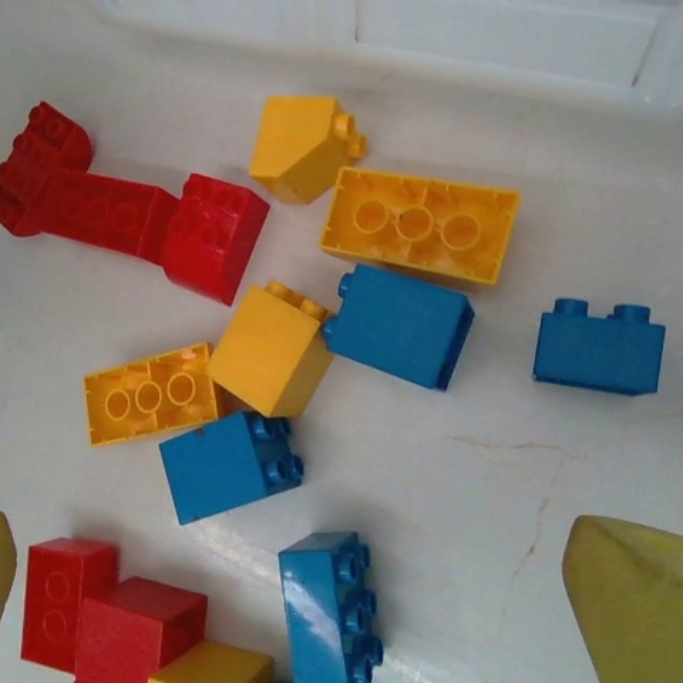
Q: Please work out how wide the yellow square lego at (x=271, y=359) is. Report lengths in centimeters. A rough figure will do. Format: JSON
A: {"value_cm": 4}
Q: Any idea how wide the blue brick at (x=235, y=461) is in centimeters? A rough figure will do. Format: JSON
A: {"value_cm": 3}
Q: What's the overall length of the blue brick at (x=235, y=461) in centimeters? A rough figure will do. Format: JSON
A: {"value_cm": 5}
